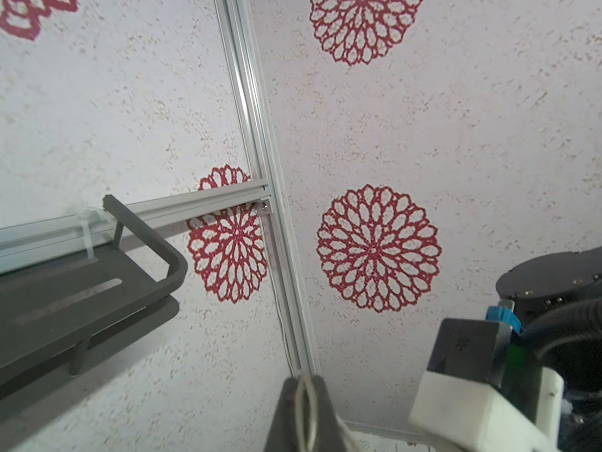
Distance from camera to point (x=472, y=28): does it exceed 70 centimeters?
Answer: No.
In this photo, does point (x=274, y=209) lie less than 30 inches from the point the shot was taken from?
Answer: Yes.
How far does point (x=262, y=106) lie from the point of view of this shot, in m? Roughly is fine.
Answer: Approximately 0.53 meters.
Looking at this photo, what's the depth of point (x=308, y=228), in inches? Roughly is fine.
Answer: Approximately 23 inches.
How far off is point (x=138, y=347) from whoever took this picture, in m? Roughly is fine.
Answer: Approximately 0.33 meters.
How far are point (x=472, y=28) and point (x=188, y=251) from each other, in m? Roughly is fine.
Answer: Approximately 0.46 meters.
